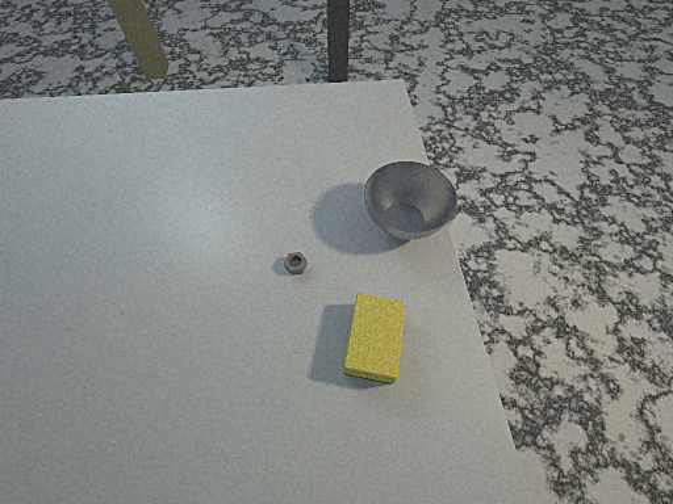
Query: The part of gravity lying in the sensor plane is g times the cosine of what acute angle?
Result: 59°.
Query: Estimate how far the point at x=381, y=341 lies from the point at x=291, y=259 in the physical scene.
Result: 0.20 m.
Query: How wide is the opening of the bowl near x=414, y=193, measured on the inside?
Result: 0.14 m.
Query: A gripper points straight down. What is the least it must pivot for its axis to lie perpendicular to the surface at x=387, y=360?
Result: 0°.
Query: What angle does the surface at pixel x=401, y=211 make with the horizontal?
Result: 0°.
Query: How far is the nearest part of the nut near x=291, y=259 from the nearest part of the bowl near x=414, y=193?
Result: 0.12 m.
